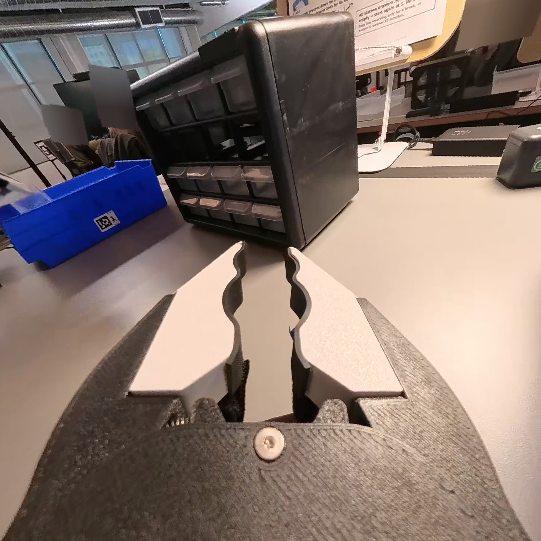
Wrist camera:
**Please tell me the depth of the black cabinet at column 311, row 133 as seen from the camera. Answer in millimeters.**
262 mm or so.

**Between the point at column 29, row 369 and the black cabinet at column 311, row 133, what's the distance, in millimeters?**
approx 389 mm

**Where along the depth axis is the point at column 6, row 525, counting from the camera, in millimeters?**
That's 159 mm.

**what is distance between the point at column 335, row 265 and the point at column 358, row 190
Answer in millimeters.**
164 mm

